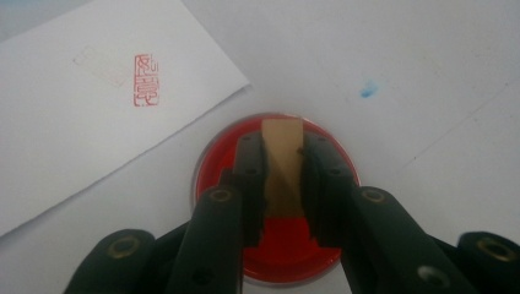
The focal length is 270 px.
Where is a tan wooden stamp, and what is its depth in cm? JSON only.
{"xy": [282, 165], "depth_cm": 9.5}
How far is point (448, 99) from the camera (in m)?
0.16
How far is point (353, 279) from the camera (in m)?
0.07
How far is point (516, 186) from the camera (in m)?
0.15
